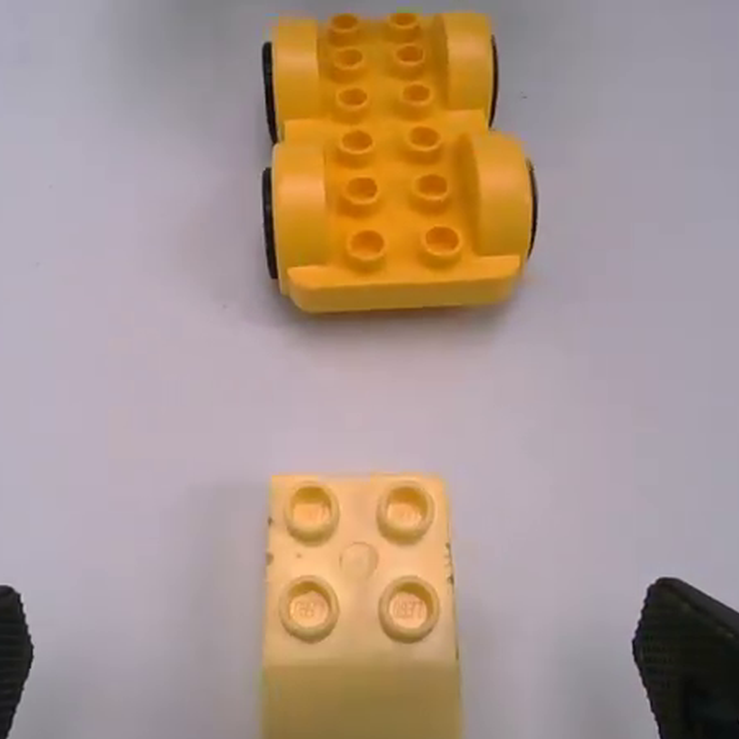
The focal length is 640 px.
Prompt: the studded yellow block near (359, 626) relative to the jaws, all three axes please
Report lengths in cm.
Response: right: 0.4, down: 0.5, forward: 0.3

